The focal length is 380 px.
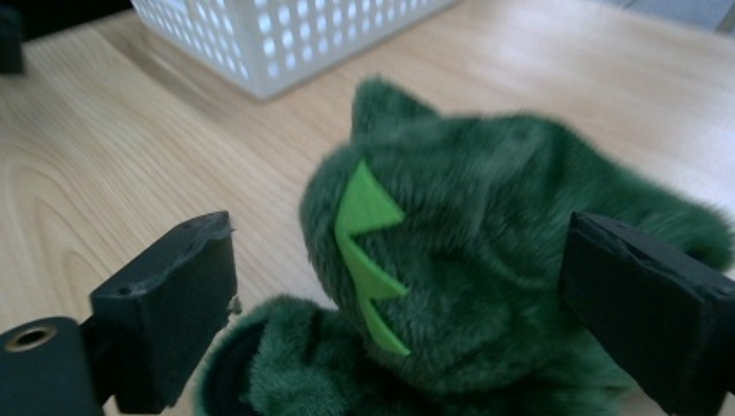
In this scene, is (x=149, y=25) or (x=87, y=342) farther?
(x=149, y=25)

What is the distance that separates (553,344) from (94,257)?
20.4cm

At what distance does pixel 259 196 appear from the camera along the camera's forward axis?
210 millimetres

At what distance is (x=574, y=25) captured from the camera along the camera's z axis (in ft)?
1.104

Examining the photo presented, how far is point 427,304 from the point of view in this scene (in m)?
0.090

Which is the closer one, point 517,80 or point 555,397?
point 555,397

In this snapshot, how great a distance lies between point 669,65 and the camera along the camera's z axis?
0.290 meters

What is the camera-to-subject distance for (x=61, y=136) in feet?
0.824

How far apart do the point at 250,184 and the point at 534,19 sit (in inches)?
11.89

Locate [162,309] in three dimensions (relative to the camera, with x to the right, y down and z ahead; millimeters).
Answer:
(-34, 17, 62)

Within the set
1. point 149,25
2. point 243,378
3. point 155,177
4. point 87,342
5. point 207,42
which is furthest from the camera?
point 149,25

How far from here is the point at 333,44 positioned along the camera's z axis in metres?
0.282

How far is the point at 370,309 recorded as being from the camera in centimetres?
9.4

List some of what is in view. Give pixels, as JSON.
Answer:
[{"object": "toy", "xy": [486, 286]}]

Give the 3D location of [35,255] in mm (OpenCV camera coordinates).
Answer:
(-166, 24, 188)

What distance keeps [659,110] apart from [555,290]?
23.4 centimetres

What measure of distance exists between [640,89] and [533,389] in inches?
10.36

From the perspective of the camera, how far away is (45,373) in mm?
47
